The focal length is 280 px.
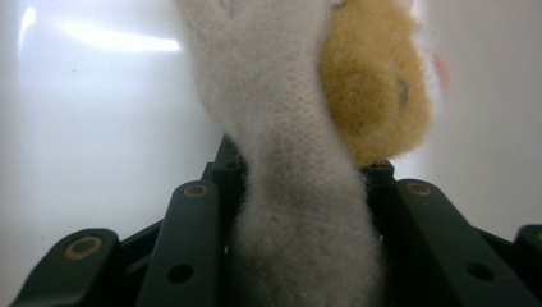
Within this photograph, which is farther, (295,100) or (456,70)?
(456,70)

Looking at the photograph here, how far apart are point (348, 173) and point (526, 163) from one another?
0.564 feet

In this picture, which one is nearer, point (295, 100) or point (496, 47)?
point (295, 100)

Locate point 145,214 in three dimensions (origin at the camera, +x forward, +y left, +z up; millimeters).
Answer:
(121, 55, -26)

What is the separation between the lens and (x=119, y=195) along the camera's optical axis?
0.118m

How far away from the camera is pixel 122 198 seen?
118mm

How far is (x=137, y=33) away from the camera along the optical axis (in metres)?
0.119

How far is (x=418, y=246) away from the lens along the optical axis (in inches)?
2.31

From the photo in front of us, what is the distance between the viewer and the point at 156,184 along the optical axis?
0.399 ft

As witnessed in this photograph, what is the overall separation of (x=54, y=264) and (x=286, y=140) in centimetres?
5.4

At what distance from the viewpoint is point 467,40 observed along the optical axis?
0.164 metres

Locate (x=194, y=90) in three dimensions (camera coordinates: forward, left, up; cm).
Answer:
(12.3, 3.4, 2.8)

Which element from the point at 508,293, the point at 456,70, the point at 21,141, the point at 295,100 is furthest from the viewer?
the point at 456,70

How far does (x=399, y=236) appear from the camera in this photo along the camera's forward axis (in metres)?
0.068

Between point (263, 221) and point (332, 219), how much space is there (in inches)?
0.66

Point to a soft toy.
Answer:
(288, 115)

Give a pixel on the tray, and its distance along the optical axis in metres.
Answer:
(96, 128), 0.115 metres

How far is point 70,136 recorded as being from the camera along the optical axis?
0.370 ft

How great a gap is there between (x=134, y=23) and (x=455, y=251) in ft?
0.451
